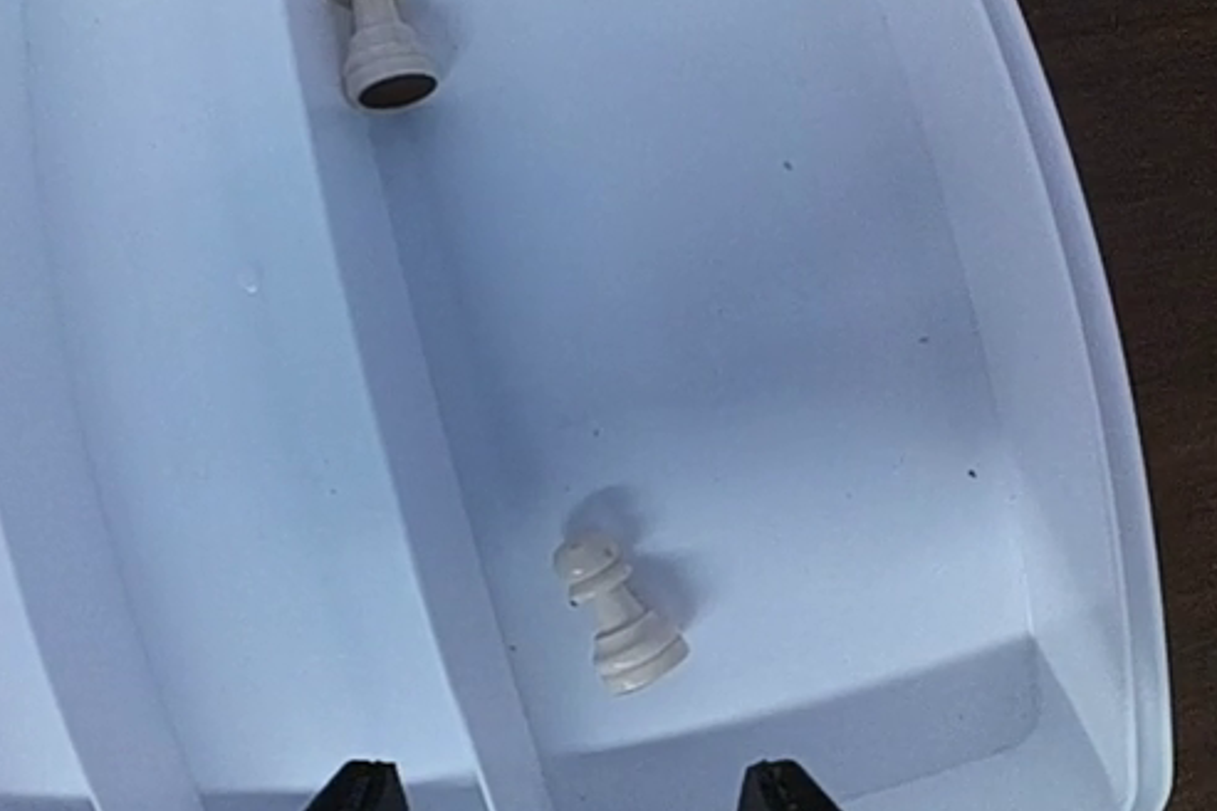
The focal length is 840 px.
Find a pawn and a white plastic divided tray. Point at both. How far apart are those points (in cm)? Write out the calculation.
Pawn: at (639, 649), depth ≈ 13.7 cm
White plastic divided tray: at (201, 391), depth ≈ 15.6 cm
Difference across the image ≈ 9.4 cm
Depth difference = 15.6 - 13.7 = 1.9 cm
Distance = √(difference across the image² + depth difference²) = √(9.4² + 1.9²) = 9.6 cm
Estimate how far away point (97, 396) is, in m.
0.159
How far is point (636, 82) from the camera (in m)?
0.144
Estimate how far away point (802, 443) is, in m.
0.142
